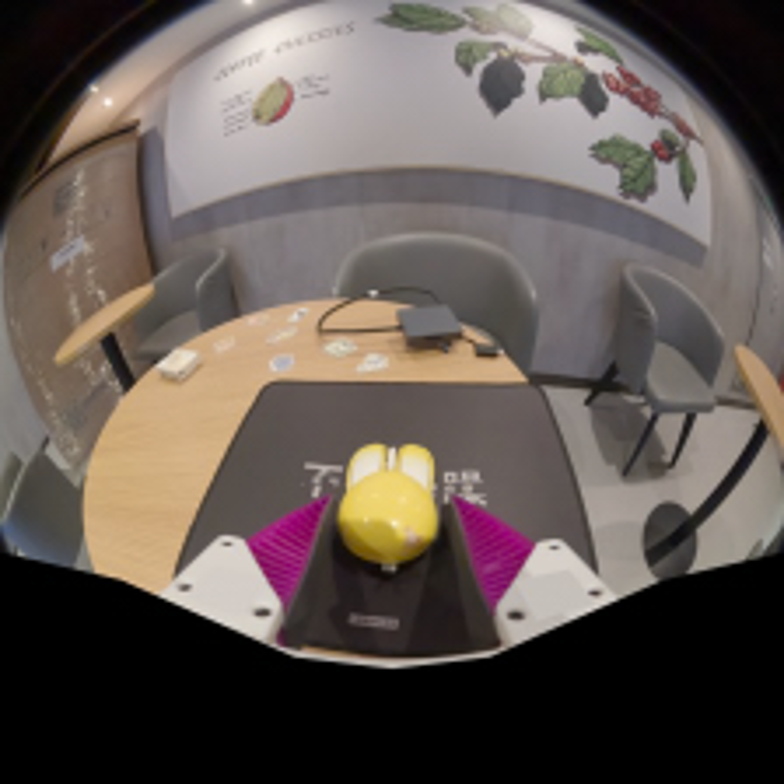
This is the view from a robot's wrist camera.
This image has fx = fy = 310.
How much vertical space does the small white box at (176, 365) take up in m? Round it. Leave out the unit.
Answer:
0.02
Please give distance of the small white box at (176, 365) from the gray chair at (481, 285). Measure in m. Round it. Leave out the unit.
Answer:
0.95
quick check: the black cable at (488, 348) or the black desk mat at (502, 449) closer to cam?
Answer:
black desk mat
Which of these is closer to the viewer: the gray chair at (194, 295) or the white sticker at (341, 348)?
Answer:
white sticker
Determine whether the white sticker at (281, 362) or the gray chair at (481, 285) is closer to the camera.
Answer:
white sticker
